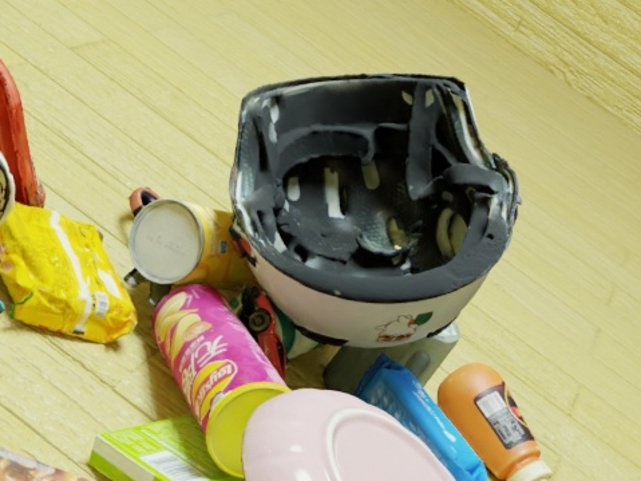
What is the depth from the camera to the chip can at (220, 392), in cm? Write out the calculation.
Opposite edges: (159, 300), (243, 475)
Actual size parallel to the image plane ≈ 14.4 cm
Size in the image = √((243 - 159)² + (475 - 300)²) = 194 px
Focal length ≈ 1230 px
Depth = focal length · actual size / size in the image = 1230 · 14.4 / 194 = 91.3 cm
